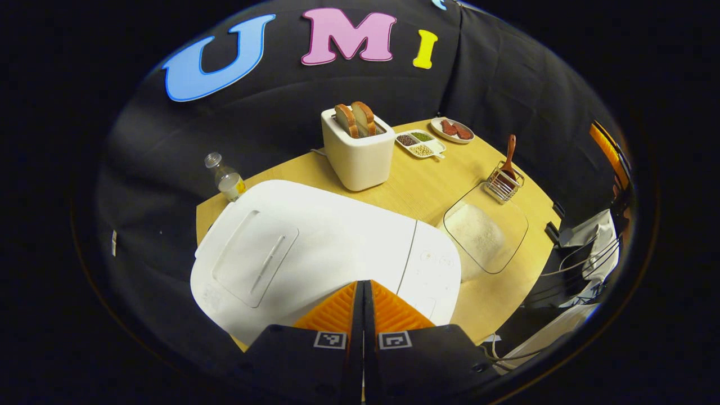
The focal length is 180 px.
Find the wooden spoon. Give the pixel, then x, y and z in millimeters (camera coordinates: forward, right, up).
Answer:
(510, 153), at (399, 475, 188)

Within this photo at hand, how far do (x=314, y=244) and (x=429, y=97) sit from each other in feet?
3.02

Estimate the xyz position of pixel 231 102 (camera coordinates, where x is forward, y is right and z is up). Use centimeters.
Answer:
(31.6, -35.2, 32.1)

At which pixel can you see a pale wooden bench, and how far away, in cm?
(419, 185), 46.9 cm

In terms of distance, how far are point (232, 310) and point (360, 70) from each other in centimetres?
71.4

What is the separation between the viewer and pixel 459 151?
59.6 centimetres

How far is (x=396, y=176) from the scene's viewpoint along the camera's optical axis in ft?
1.59

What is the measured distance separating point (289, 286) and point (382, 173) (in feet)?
1.14

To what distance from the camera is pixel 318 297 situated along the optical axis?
128 mm

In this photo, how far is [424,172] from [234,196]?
527 mm

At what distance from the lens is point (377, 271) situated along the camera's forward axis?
14.8 centimetres

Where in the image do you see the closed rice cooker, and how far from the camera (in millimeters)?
(315, 248), 159 millimeters

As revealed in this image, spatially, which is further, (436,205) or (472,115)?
(472,115)

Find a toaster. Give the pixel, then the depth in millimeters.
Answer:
(358, 147), 317 millimeters

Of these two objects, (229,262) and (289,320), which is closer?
(289,320)

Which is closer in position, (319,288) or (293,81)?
(319,288)

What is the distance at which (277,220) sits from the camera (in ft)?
0.57

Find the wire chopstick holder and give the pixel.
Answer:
(504, 182)

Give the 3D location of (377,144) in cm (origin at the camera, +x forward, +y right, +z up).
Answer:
(32.7, 3.2, 13.4)

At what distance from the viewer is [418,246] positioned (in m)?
0.17

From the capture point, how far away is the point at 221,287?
0.12m

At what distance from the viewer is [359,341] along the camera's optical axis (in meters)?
0.06
